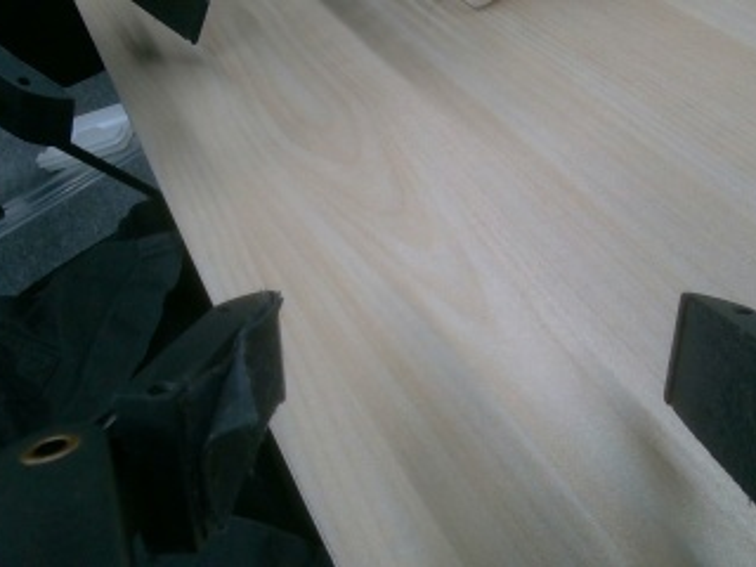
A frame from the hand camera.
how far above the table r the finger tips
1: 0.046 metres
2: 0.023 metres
2
